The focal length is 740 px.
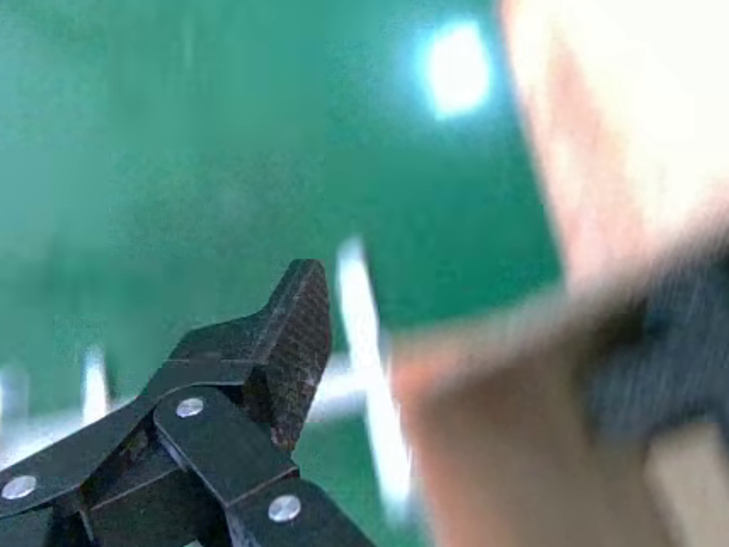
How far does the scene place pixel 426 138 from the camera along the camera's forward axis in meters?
0.52

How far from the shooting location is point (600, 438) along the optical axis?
46.7cm

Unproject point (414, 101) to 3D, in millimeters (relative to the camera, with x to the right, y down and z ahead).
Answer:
(37, -121, 521)

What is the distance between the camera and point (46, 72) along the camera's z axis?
60.7 cm

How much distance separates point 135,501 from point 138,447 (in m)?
0.01

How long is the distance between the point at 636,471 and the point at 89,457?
1.469ft

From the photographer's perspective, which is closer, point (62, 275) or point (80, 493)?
point (80, 493)

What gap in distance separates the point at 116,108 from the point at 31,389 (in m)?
0.21

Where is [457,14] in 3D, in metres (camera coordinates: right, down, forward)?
(0.065, -0.182, 0.510)

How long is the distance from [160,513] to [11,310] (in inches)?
21.64

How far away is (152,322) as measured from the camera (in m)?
0.57

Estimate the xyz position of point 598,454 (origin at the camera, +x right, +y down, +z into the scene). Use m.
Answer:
(0.149, 0.116, 0.459)

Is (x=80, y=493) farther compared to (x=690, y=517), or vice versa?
(x=690, y=517)

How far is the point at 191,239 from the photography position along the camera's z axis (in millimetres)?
566

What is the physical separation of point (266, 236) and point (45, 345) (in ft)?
0.61

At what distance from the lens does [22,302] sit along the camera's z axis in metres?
0.60

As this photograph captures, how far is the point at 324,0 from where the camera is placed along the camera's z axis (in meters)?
0.54

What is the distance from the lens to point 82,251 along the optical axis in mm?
591

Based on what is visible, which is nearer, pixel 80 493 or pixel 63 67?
pixel 80 493

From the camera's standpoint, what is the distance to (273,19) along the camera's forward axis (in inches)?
21.73

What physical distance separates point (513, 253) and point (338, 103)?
0.544ft
